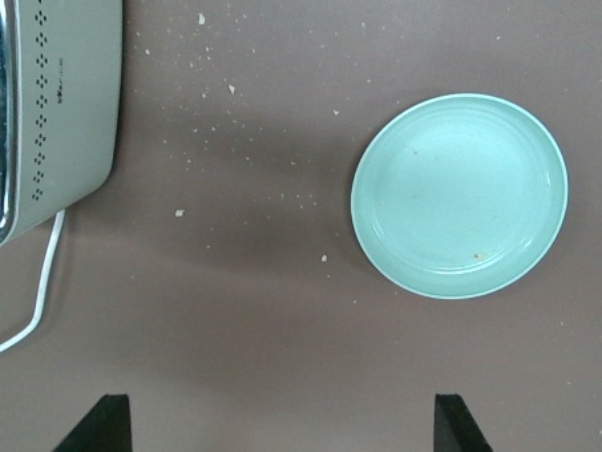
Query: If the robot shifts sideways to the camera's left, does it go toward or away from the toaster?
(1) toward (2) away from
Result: 1
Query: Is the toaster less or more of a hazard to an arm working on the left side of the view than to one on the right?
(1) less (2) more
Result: 2
